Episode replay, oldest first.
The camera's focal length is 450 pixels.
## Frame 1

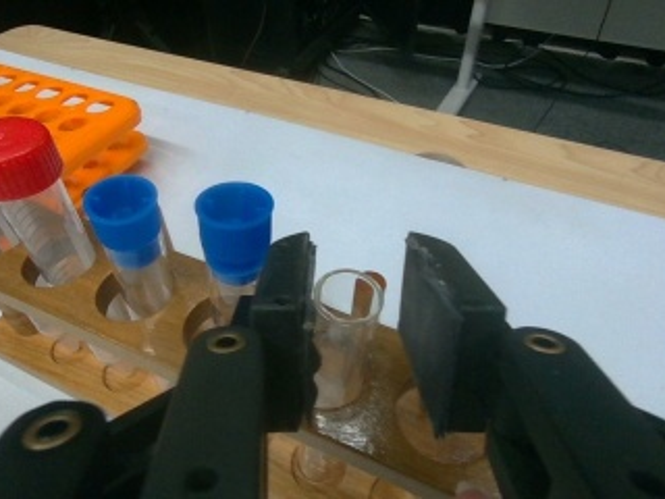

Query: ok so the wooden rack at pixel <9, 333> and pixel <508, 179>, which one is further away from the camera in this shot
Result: Pixel <508, 179> is further.
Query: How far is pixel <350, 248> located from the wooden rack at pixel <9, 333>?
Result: Close to 17 cm.
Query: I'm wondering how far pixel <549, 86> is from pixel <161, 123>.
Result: 169 cm
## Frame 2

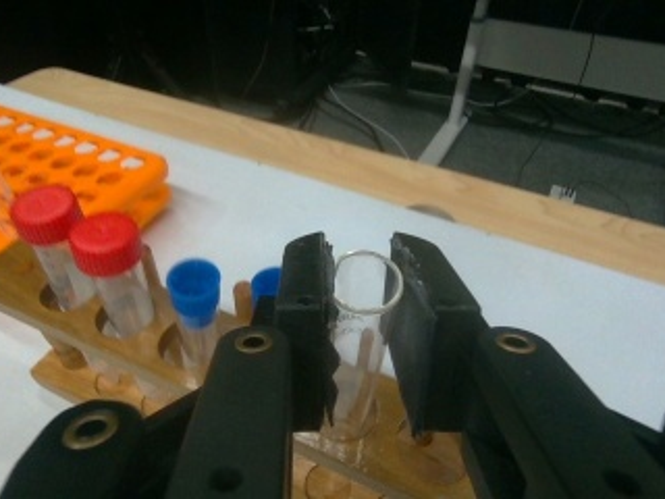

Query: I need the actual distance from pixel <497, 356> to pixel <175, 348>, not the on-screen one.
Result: ~14 cm
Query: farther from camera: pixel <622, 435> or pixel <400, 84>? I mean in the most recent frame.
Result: I think pixel <400, 84>.
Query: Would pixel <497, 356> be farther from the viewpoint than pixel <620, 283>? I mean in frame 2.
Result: no
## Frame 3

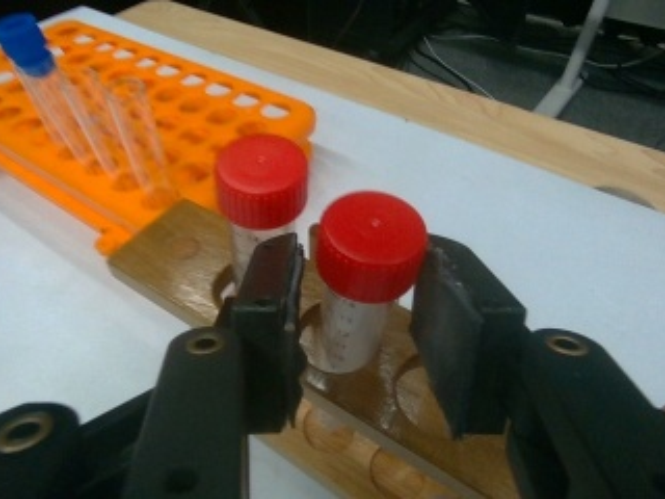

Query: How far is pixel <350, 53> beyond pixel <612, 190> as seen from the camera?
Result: Approximately 120 cm.
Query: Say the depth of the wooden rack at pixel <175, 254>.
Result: Depth: 14 cm.
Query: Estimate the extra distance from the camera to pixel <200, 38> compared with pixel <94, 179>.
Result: Approximately 25 cm.
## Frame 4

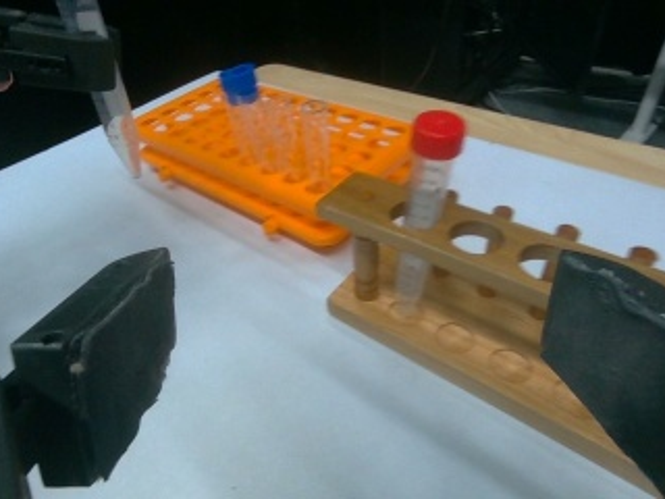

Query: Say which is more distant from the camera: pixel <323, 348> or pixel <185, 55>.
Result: Probably pixel <185, 55>.
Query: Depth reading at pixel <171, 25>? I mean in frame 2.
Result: Its depth is about 144 cm.
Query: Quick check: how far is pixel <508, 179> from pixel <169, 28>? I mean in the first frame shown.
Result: The distance is about 144 cm.
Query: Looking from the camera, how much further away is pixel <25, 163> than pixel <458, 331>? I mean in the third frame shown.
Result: That's about 17 cm.
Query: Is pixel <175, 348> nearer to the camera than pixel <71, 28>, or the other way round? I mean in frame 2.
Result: Pixel <175, 348> is closest.
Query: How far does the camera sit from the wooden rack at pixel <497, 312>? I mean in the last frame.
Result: Estimated at 25 cm.
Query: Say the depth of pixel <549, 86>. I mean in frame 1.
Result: That's 167 cm.
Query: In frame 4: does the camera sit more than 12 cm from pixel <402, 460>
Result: yes
